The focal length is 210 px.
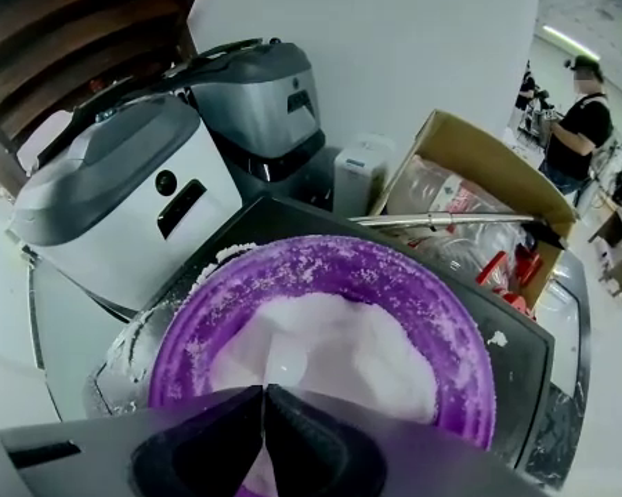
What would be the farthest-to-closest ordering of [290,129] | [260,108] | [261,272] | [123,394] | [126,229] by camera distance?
1. [290,129]
2. [260,108]
3. [126,229]
4. [123,394]
5. [261,272]

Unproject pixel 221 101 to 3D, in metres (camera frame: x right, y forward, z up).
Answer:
(-0.301, 0.670, 0.564)

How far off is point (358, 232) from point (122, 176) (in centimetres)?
43.7

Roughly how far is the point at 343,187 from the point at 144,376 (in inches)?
34.77

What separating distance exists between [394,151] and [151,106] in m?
0.883

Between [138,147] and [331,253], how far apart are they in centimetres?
42.3

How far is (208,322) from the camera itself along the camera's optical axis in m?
0.111

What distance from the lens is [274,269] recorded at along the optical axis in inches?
5.15

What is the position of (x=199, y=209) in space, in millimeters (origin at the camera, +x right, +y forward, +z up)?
(-271, 473, 106)

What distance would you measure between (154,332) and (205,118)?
0.855 m

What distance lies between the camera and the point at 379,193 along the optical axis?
0.877 meters

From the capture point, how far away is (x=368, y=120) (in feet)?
3.247

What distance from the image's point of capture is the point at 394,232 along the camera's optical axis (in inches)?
21.64

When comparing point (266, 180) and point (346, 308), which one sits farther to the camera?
point (266, 180)

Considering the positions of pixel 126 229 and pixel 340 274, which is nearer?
pixel 340 274

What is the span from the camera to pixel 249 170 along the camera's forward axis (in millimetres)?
839

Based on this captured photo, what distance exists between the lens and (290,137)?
0.879 m

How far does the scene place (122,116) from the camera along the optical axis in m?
0.258

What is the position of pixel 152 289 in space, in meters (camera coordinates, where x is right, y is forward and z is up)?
(-0.379, 0.405, -0.089)

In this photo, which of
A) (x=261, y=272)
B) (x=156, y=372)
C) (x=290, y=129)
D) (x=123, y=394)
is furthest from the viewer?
(x=290, y=129)

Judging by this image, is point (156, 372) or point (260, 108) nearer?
point (156, 372)

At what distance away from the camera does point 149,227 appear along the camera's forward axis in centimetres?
35.3

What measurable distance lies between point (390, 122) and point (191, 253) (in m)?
1.042
